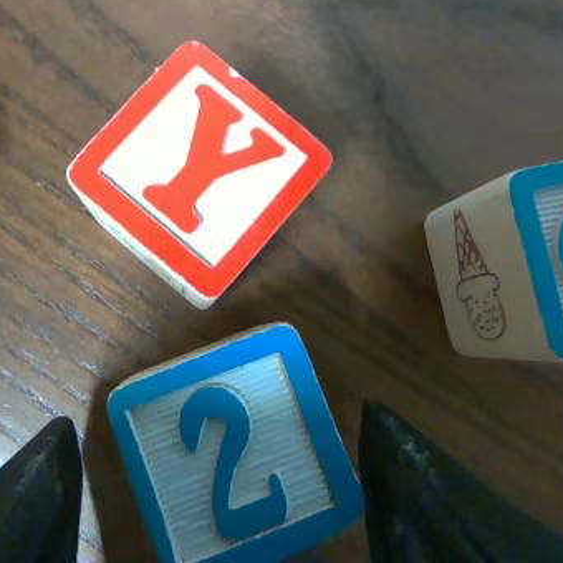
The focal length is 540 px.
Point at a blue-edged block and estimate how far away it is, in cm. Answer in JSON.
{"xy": [249, 495], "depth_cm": 7.3}
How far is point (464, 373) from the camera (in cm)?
10.7
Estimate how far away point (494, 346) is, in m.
0.09
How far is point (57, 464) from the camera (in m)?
0.08
